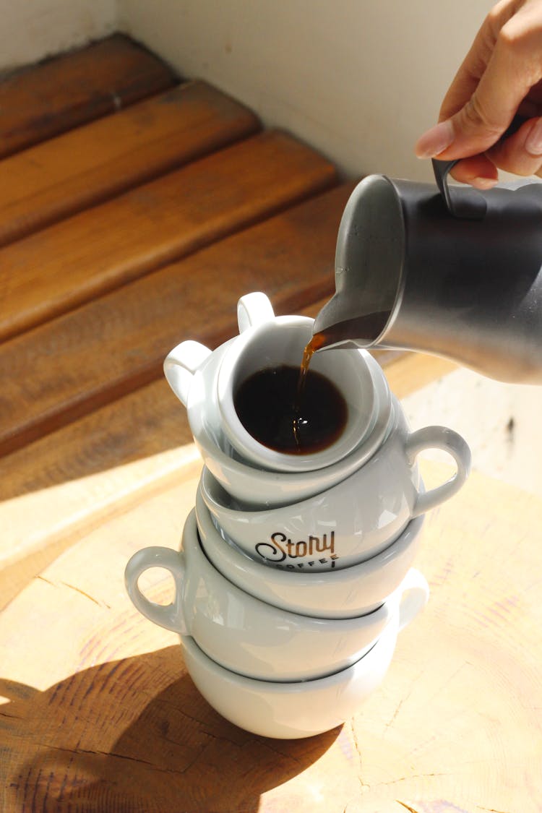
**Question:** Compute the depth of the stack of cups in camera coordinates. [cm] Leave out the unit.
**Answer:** 53.6

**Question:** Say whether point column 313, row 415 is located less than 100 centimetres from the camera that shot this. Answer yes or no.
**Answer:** yes

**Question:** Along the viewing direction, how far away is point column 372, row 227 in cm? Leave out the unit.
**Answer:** 57.0

